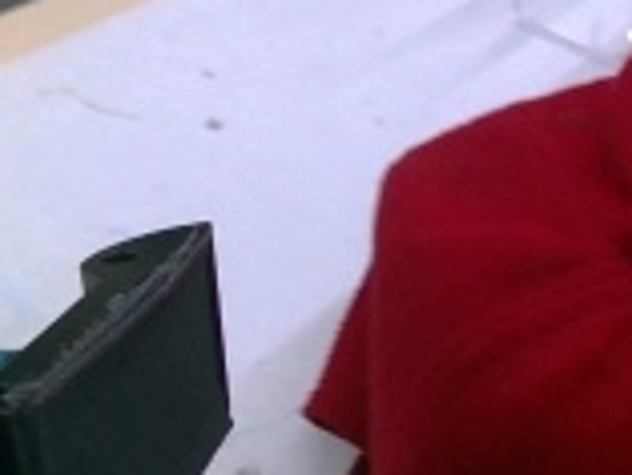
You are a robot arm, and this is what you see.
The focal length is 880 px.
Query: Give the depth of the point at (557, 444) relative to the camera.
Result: 4.7 in
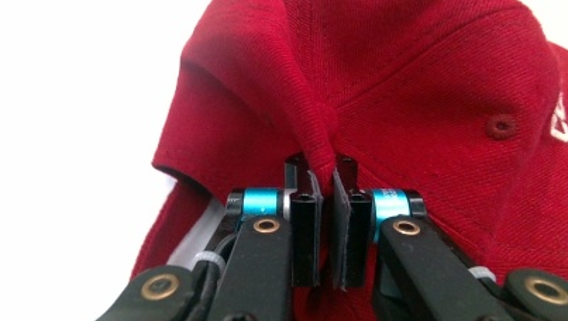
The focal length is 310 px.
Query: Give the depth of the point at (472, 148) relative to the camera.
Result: 4.0 in
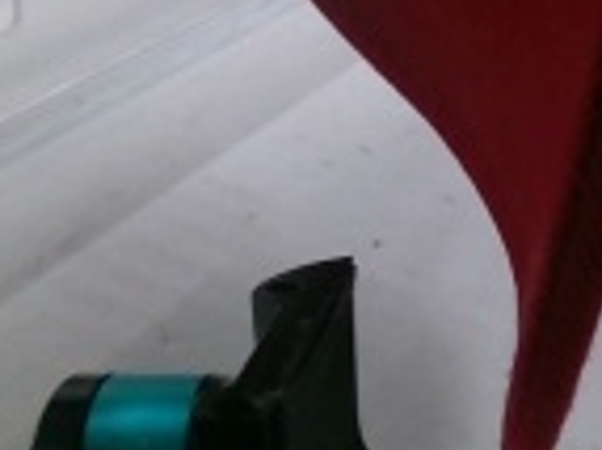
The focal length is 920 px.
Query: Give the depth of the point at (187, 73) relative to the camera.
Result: 12.6 in
